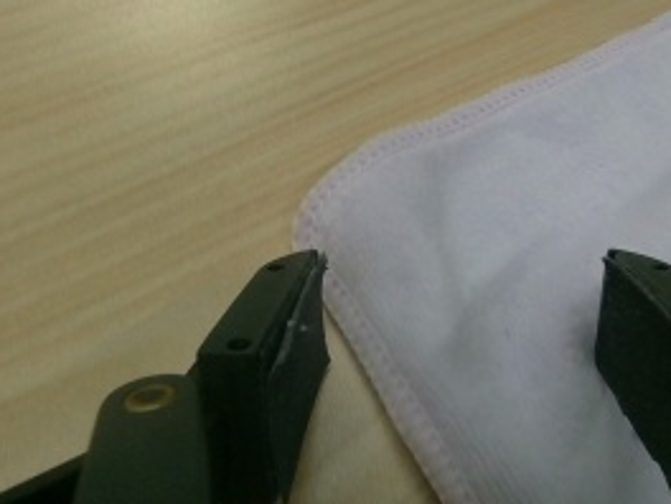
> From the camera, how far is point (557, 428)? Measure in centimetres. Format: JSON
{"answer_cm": 8.8}
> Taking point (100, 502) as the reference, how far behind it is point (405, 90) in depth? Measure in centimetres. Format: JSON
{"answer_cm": 9.1}
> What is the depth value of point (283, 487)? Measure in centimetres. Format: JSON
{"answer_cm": 7.5}
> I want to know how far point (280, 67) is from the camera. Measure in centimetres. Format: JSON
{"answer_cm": 14.9}
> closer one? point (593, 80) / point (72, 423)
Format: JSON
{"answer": "point (72, 423)"}
